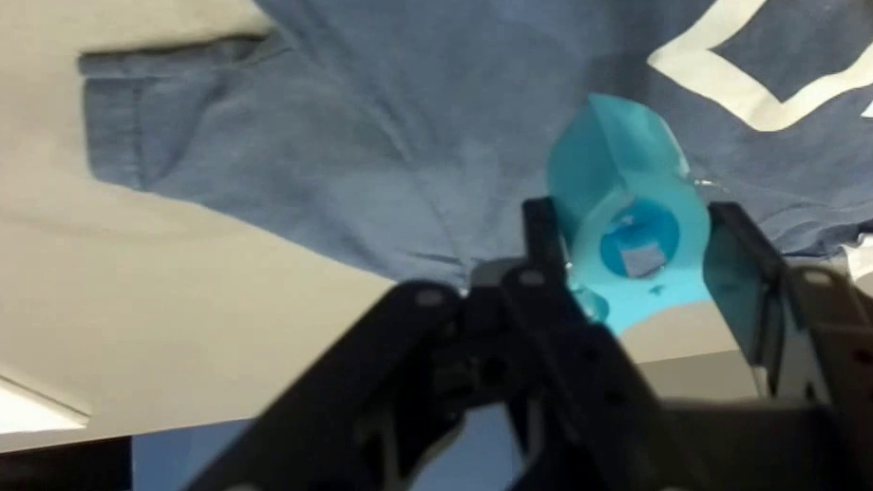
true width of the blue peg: 30 mm.
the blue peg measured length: 52 mm.
